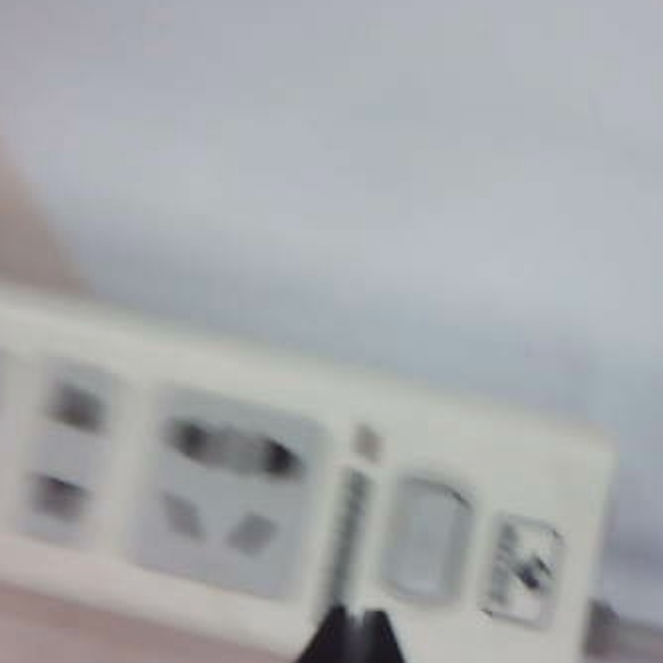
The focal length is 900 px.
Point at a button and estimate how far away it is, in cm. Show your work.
Position in the image: (431, 511)
Edges: (417, 597), (438, 482)
Apparent span = sqrt((438 - 417)^2 + (597 - 482)^2) = 117 px
True span ≈ 2.2 cm
Distance = focal length * true span / apparent span = 900 * 2.2 / 117 = 16.9 cm
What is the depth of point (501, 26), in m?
0.21
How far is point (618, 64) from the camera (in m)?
0.21
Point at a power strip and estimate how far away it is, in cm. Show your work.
Position in the image: (64, 449)
Edges: (149, 618), (217, 340)
Apparent span = sqrt((217 - 149)^2 + (618 - 340)^2) = 286 px
True span ≈ 5.4 cm
Distance = focal length * true span / apparent span = 900 * 5.4 / 286 = 17.0 cm
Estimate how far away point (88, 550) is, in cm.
17.2
